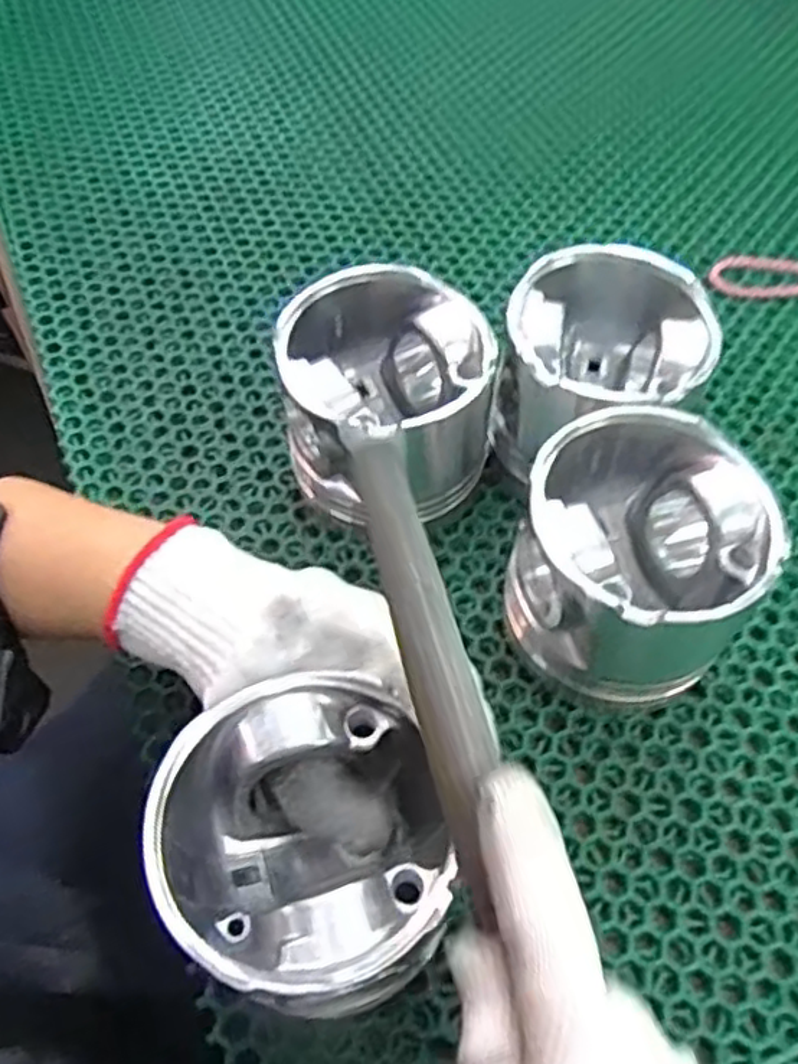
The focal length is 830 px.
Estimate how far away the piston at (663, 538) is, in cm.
34.4
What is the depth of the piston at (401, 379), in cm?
38.4
